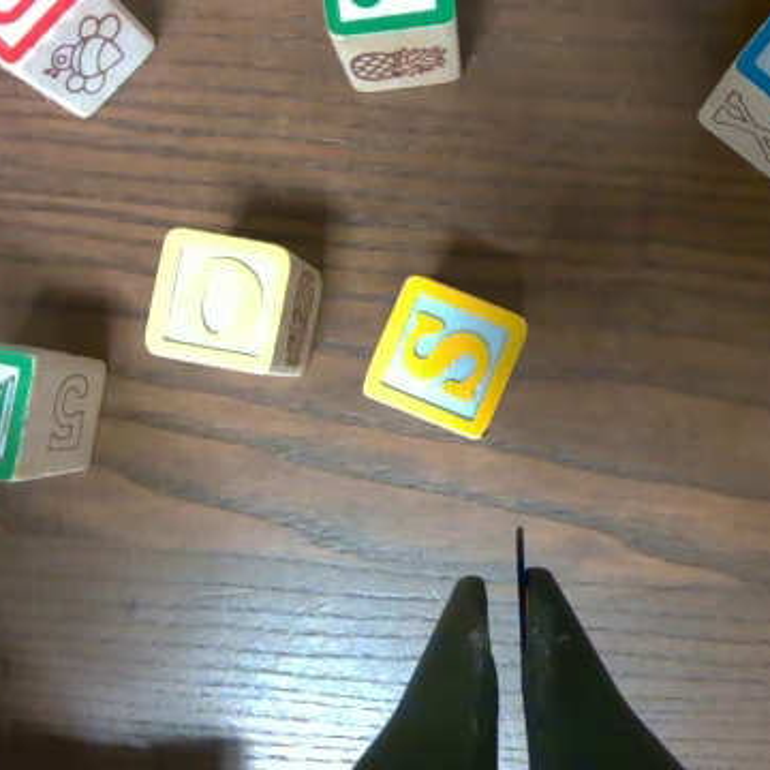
how wide the cube located at (448, 349) is? Roughly is fine. Write numbers in words.

Three centimetres.

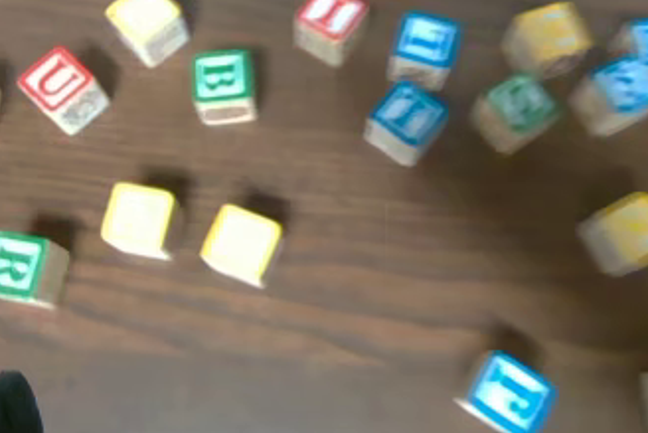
how wide the yellow cube located at (242, 244) is? Roughly is fine. Write numbers in words.

Three centimetres.

